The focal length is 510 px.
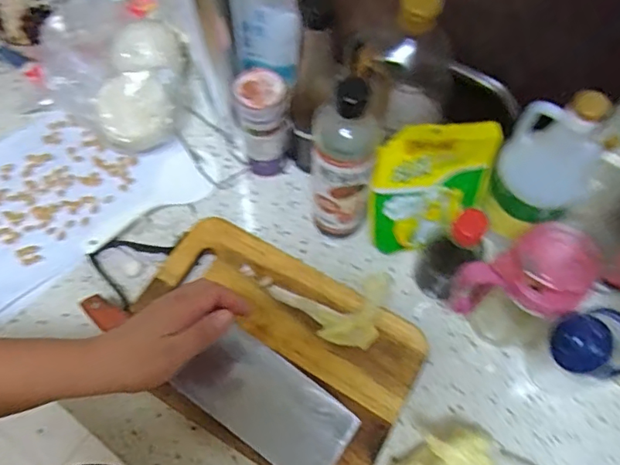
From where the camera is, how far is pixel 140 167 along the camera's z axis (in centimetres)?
65.7

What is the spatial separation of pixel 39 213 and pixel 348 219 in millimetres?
378

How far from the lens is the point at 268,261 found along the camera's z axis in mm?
592

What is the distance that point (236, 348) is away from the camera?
0.532m

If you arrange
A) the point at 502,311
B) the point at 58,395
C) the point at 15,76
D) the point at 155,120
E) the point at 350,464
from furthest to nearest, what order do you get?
1. the point at 15,76
2. the point at 155,120
3. the point at 502,311
4. the point at 350,464
5. the point at 58,395

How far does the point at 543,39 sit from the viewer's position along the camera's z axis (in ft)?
1.603

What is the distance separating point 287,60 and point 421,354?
0.376 m

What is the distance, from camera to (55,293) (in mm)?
585

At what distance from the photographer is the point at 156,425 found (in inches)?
20.67

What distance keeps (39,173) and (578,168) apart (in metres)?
0.623

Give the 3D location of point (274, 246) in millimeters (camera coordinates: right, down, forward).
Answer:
(-42, 17, 609)

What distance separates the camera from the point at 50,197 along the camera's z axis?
640 mm

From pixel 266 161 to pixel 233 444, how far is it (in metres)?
0.327

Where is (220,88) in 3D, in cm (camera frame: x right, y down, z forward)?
(-11.5, -18.6, 66.3)

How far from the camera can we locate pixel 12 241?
24.08 inches

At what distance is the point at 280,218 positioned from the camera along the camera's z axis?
2.070 ft

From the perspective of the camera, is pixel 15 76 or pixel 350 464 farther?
pixel 15 76

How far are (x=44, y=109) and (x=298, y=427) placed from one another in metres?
0.528

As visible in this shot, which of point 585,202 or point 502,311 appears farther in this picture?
point 502,311

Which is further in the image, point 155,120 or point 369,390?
point 155,120

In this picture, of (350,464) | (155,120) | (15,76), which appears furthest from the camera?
(15,76)

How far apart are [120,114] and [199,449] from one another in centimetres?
38.7

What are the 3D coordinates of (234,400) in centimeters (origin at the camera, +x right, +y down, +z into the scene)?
(-7.7, 17.2, 52.7)
